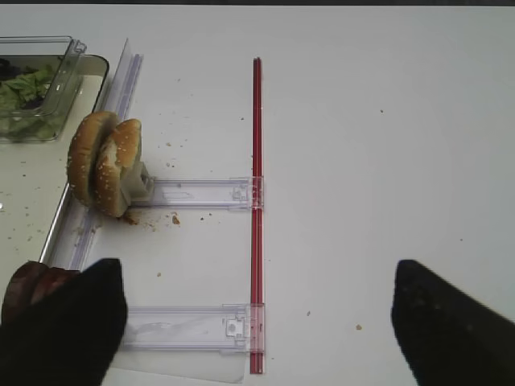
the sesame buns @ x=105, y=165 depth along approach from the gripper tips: 0.214m.
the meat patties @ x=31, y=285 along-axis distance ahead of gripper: 0.130m.
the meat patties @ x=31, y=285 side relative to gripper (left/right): Left.
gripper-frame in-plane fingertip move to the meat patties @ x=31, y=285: Left 0.157m and down 0.094m.
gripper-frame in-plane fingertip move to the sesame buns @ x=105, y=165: Left 0.127m and down 0.035m.
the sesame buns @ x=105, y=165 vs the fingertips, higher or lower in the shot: Higher.
